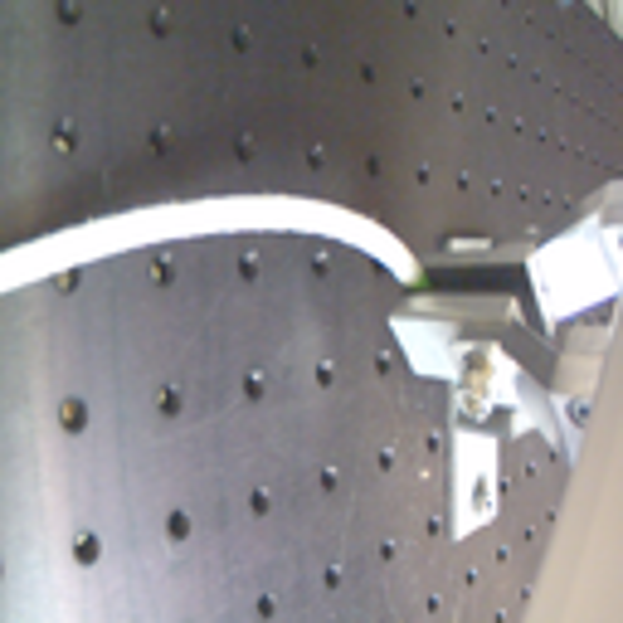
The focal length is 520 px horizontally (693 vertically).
> Can you tell if point [119, 236] is more than 200 millimeters away from the camera?
no
> Which is the far one, point [274, 591] or point [143, 542]?
point [274, 591]
> Tell me the distance from the camera to point [80, 172].
about 112 millimeters
> From where this photo was taken, how far away is point [75, 362]?
about 111 millimeters
> Report the depth value at point [362, 377].
about 162 millimeters
> Tell me how far into the scene point [279, 567] sits, measured from the camera.
about 142 millimeters
> Can you measure point [119, 236] to point [80, 172]?
about 21 millimeters
> How much is the distance from point [362, 377] to point [75, 362]?
about 88 millimeters
